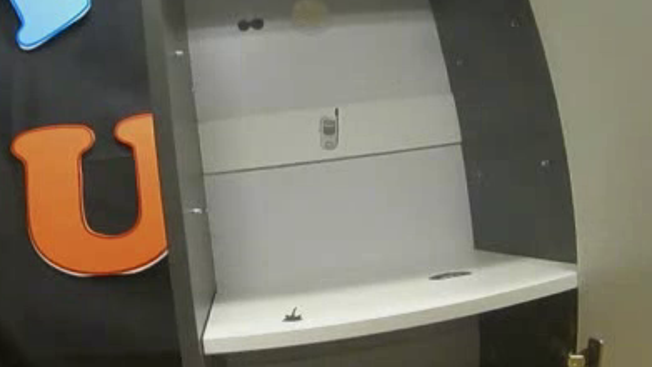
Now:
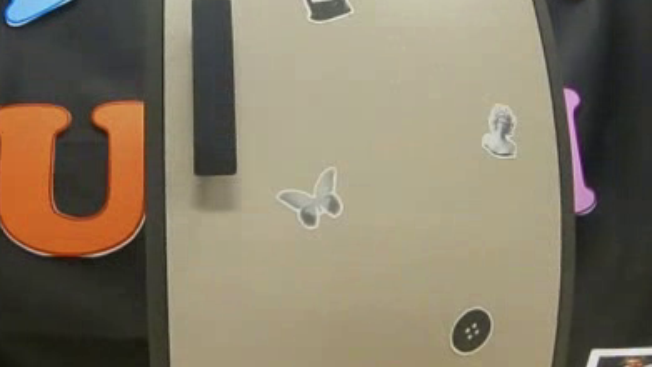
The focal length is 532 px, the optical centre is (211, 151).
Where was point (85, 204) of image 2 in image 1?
[118, 221]
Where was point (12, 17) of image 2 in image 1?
[24, 40]
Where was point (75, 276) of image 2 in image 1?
[115, 294]
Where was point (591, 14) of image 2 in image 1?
out of view
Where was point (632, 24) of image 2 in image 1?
out of view
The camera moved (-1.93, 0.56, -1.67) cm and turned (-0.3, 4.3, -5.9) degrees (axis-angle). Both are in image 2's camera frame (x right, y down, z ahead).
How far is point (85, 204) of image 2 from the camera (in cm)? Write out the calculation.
Same point in image 1: (118, 221)
Lens distortion: too large to triangulate
Depth by eye ≈ 81.9 cm
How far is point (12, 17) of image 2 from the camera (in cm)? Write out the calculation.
Same point in image 1: (24, 40)
Lens distortion: too large to triangulate
Depth by eye ≈ 88.8 cm
